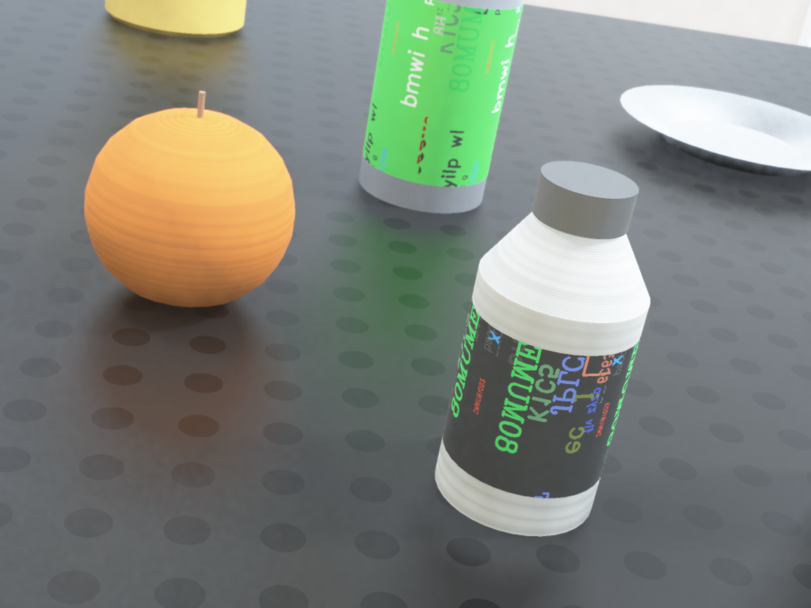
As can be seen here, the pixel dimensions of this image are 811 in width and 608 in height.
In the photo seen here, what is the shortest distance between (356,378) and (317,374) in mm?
15

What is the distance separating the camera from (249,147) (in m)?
0.462

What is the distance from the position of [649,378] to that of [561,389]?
0.147 meters

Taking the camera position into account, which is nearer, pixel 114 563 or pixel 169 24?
pixel 114 563

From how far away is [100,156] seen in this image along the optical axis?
1.526 ft

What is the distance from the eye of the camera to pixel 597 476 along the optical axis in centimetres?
39.3

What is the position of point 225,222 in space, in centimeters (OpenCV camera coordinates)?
(-6.7, -3.0, 44.8)

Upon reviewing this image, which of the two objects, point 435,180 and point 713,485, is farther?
point 435,180

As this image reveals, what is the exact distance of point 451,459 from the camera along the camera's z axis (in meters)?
0.393

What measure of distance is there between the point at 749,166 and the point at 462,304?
32.2 centimetres

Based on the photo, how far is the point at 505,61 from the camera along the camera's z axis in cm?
61.0

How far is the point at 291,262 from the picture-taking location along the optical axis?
545mm

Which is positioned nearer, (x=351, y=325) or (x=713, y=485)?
(x=713, y=485)

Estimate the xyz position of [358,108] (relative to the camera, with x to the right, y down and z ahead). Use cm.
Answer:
(-3.0, -12.4, 76.8)

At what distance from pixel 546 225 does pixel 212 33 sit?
554 mm

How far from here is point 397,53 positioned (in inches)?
23.69

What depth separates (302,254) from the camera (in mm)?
554

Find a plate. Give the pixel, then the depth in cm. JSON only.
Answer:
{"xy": [725, 128], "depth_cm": 85.8}
